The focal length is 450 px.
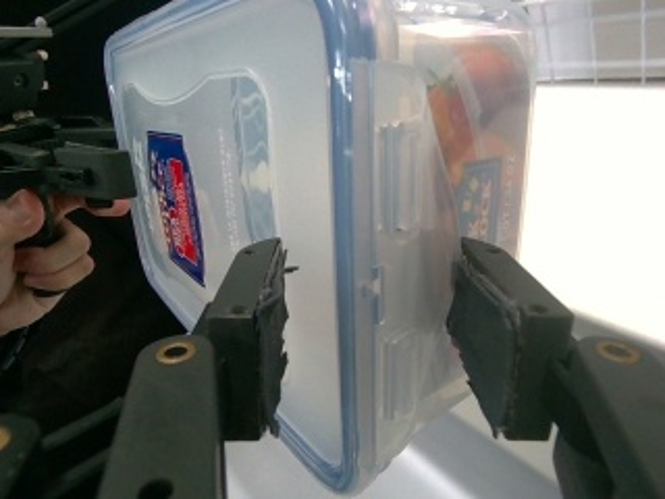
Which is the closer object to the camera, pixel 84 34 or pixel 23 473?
pixel 23 473

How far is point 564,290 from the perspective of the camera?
1.310 feet

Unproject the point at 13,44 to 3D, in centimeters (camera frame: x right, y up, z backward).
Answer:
(-19.4, 12.5, -27.2)

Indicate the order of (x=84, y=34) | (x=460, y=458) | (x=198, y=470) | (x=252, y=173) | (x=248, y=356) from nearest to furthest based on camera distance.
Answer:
(x=198, y=470) → (x=248, y=356) → (x=252, y=173) → (x=460, y=458) → (x=84, y=34)

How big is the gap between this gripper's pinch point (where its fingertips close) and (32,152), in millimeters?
215

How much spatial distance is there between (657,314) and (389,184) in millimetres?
364

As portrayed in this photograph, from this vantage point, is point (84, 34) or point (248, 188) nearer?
point (248, 188)

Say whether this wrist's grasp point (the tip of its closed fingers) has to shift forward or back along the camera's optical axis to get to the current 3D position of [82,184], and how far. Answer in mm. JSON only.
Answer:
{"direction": "forward", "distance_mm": 115}

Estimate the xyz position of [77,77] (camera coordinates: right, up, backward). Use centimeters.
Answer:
(-58.1, 39.2, -102.0)

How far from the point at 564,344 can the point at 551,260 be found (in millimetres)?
398

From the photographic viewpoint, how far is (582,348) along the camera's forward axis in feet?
0.219

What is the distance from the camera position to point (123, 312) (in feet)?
4.187

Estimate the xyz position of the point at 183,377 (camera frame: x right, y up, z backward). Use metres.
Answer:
(-0.020, -0.017, -0.060)

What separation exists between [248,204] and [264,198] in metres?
0.019

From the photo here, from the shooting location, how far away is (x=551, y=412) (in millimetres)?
71

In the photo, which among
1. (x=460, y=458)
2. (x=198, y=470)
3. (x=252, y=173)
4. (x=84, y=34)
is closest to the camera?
(x=198, y=470)

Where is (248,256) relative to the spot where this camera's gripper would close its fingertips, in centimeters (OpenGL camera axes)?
(-2.6, 0.5, 1.8)

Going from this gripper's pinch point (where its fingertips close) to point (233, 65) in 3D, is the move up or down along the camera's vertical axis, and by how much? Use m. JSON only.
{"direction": "up", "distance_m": 0.058}

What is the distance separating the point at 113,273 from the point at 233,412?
1.301 meters

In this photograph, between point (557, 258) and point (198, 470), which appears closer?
point (198, 470)

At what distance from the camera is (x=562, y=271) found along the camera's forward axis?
1.365 feet

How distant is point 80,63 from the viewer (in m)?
1.009

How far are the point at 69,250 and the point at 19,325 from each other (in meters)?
0.077

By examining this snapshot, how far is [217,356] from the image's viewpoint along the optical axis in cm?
6.8

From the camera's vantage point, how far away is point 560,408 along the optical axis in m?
0.068

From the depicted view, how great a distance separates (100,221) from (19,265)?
3.186 feet

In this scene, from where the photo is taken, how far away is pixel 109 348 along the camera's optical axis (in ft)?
4.155
